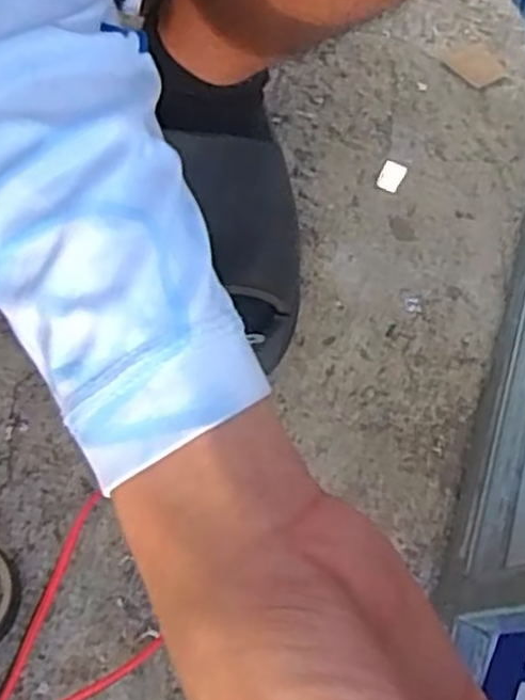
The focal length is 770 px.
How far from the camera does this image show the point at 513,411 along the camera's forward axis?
1.328 feet

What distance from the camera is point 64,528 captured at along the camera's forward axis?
381 mm

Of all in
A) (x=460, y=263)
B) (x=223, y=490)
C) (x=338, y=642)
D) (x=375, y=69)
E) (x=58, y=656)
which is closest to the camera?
(x=338, y=642)

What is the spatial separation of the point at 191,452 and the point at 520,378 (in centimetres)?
27.0

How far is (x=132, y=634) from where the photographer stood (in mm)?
360

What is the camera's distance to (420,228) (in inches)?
19.42

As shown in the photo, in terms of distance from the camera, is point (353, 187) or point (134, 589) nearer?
point (134, 589)

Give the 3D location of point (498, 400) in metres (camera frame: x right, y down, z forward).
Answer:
(0.124, 0.027, 0.409)

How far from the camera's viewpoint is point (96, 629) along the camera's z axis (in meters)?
0.36

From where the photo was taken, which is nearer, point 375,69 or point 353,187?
point 353,187

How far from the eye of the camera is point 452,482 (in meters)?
0.41

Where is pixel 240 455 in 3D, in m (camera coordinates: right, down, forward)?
(-0.006, 0.027, 0.198)

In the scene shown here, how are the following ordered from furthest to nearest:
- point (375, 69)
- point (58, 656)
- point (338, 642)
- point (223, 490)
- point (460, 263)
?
point (375, 69) > point (460, 263) > point (58, 656) > point (223, 490) > point (338, 642)

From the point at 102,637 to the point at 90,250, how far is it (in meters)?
0.22

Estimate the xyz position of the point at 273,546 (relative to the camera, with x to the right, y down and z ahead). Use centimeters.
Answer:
(0.3, 4.7, 18.5)

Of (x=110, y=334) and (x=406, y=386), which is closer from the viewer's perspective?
(x=110, y=334)

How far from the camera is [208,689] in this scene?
6.62 inches

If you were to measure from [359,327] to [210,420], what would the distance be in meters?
0.27

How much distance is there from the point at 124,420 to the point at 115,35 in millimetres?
115

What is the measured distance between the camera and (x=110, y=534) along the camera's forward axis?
1.247 ft

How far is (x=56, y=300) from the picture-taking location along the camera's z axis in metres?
0.20

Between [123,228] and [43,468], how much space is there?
222 mm

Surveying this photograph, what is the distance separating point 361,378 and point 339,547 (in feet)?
0.82
